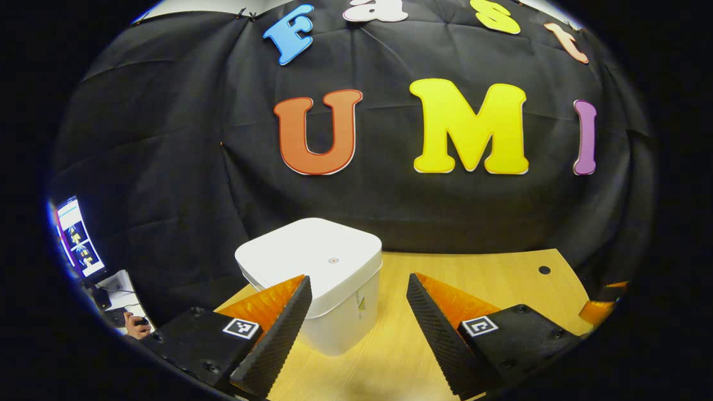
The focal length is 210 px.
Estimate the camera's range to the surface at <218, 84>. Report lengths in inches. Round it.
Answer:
The camera is 23 in from the surface at <218, 84>.
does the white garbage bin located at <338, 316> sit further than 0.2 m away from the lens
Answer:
yes
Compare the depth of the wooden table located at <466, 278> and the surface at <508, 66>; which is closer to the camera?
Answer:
The surface at <508, 66>, by the look of it.
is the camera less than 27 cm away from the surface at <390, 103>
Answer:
no
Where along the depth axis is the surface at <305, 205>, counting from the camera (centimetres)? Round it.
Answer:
65 cm, roughly.
